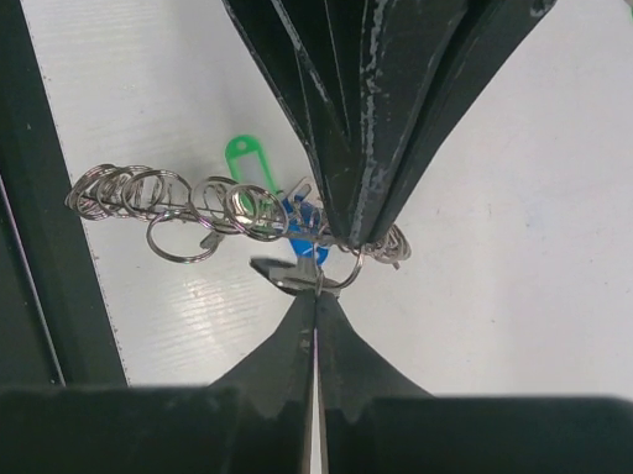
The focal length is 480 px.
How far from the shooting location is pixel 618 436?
1.22 inches

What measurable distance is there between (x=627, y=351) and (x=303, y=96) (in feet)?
1.369

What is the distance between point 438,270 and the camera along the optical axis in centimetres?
34.5

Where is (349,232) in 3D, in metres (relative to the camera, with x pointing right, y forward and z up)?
(0.009, 0.134, 0.001)

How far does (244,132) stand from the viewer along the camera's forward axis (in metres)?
0.293

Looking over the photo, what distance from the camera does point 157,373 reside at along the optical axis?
297mm

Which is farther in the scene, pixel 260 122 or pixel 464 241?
pixel 464 241

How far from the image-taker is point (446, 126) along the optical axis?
0.109 m

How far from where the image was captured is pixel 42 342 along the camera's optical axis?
0.895ft

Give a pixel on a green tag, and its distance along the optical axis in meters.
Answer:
(242, 152), 0.293 meters

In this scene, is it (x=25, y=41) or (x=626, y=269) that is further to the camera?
(x=626, y=269)

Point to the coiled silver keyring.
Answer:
(132, 193)

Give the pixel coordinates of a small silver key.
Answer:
(281, 270)

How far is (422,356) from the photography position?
35.0cm

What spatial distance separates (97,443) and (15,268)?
27.8 centimetres

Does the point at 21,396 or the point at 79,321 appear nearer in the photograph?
the point at 21,396

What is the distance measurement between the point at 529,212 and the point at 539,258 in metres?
0.038

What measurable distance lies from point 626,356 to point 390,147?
418 mm

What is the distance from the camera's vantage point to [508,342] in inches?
14.67

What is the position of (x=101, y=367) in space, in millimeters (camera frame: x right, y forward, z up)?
(-128, 286, -78)
